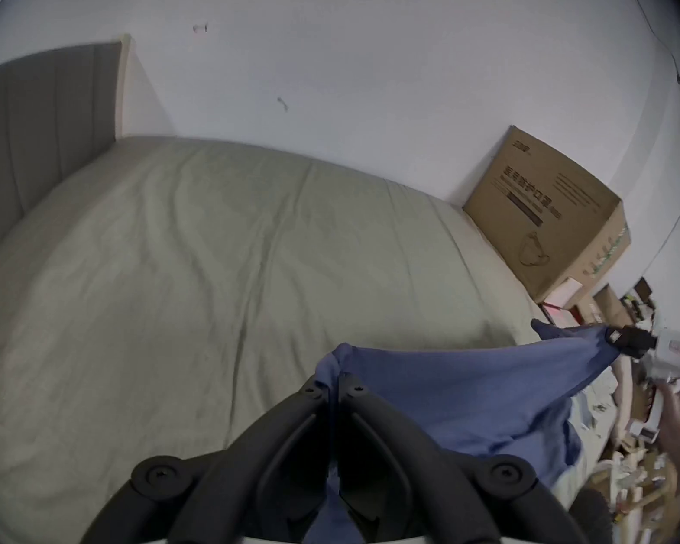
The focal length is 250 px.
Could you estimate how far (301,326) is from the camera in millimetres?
313

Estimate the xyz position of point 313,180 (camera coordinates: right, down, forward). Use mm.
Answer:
(-73, -258, 663)

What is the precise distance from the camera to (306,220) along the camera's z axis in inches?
19.65

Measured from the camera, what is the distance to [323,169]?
0.757m

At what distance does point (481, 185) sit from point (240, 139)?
1.055 metres

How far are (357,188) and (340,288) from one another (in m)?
0.450

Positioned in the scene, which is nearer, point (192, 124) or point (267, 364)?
point (267, 364)

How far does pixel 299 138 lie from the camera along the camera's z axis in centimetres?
76.9

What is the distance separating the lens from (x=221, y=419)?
0.644ft

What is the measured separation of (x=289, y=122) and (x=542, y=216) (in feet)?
3.189

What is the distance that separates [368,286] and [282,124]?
2.131ft

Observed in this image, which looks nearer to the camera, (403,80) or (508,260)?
(403,80)

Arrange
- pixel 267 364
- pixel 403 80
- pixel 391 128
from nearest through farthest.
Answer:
pixel 267 364 < pixel 403 80 < pixel 391 128

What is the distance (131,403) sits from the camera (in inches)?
6.40

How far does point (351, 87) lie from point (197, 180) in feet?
1.884

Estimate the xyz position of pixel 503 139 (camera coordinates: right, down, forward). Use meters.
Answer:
(0.752, -0.607, 0.861)

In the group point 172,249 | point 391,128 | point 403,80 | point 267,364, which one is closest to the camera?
point 267,364

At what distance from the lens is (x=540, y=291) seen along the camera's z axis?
2.270ft

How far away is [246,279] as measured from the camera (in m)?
0.334

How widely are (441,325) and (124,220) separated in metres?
0.600

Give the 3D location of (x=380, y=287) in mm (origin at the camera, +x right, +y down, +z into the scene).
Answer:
(70, 28, 427)

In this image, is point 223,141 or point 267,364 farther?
point 223,141

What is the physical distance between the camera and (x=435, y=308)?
448mm
